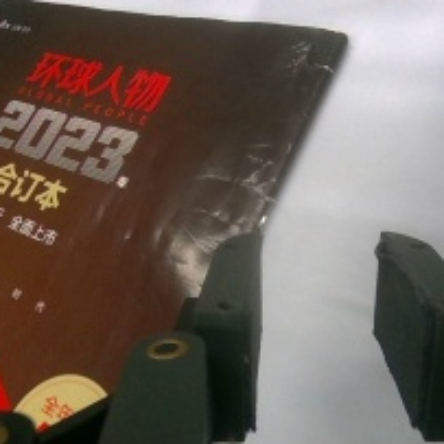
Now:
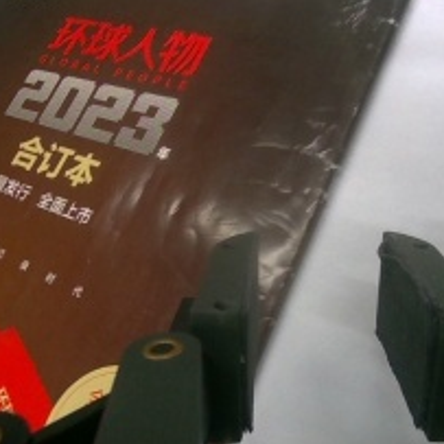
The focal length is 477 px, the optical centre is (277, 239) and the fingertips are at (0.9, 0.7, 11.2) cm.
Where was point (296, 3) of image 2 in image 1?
[244, 49]
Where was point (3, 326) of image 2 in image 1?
out of view
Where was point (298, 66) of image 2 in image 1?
[243, 106]
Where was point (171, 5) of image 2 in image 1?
[138, 45]
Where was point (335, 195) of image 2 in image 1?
[271, 222]
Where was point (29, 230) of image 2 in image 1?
[0, 249]
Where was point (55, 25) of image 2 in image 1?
[34, 59]
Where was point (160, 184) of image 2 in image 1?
[118, 211]
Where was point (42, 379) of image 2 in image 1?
[4, 386]
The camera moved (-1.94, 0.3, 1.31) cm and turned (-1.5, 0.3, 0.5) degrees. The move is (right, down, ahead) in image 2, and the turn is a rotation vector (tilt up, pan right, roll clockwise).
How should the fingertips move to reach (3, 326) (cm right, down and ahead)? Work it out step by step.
Match in image 1: out of view, so can't triangulate
Depth ≈ 15.3 cm
Right of the camera = (x - centre x) · depth / focal length = (3 - 277) · 15.3 / 477 = -8.8 cm
Down from the camera = (y - centre y) · depth / focal length = (326 - 239) · 15.3 / 477 = 2.8 cm
Offset = (right, down, depth) - fingertips = (-8.8, 2.8, 15.3) - (0.9, 0.7, 11.2) = (-9.7, 2.1, 4.1) cm
Between the fingers? no
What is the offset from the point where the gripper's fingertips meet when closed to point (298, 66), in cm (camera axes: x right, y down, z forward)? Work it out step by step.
Match in image 1: (243, 106)
Lens distortion: small
With the camera's turn undone = (243, 106) rotated by (1.5, -0.3, -0.5) degrees = (239, 93)
Disparity in x = 239 - 298 = -59 px
Pixels from centre = 239 - 277 = -38 px
Depth = (focal length · move right - pixels from centre · move ahead) / disparity = (477 · (-1.94) - (-38) · 1.31) / (-59) = (-925.38 - (-49.78)) / (-59) = -875.6 / (-59) = 14.8 cm
Right of the camera = (x - centre x) · depth / focal length = (298 - 277) · 14.8 / 477 = 0.7 cm
Down from the camera = (y - centre y) · depth / focal length = (66 - 239) · 14.8 / 477 = -5.4 cm
Offset = (right, down, depth) - fingertips = (0.7, -5.4, 14.8) - (0.9, 0.7, 11.2) = (-0.2, -6.1, 3.6) cm
Between the fingers? no
